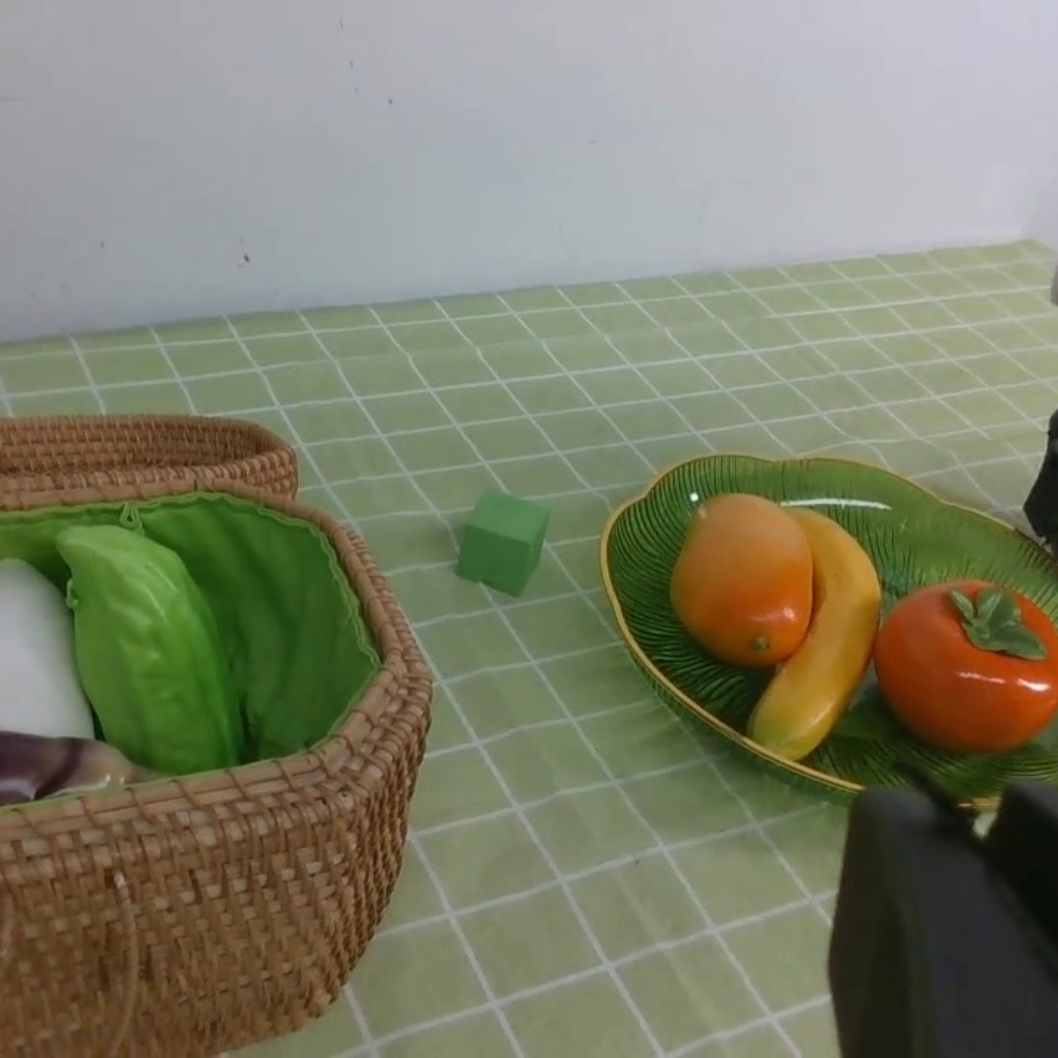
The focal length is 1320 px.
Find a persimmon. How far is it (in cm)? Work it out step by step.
Location: (972, 663)
Edges: (890, 707), (1054, 625)
Span in the image = sqrt((1054 - 890)^2 + (707 - 625)^2) = 183 px
True span: about 8.1 cm
Depth = focal length * true span / span in the image = 1320 * 8.1 / 183 = 58.4 cm
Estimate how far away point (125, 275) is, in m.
0.779
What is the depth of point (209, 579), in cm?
50.5
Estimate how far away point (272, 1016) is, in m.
0.447
